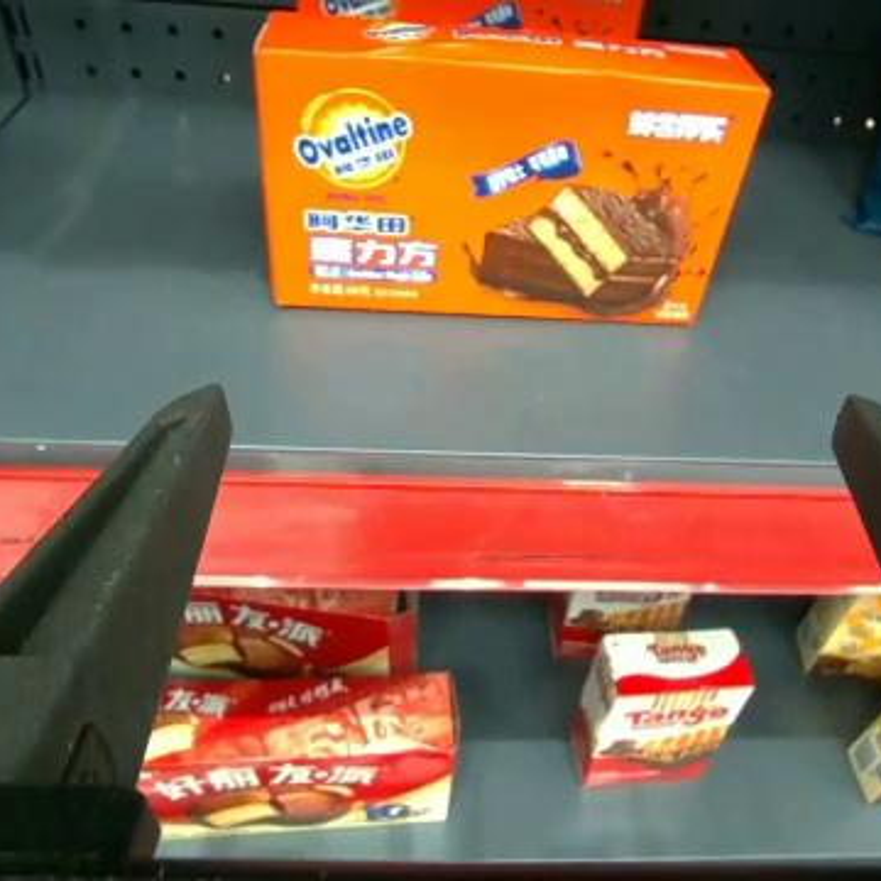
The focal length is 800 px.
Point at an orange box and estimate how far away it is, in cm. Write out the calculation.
Location: (502, 167)
Edge pixels: (264, 158), (738, 186)
Apparent size = √((738 − 264)² + (186 − 158)²) = 475 px
True size ≈ 17.3 cm
Depth = focal length × true size / apparent size = 800 × 17.3 / 475 = 29.1 cm
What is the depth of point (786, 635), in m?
0.708
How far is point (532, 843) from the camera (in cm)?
57.1
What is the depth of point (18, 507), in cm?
26.1
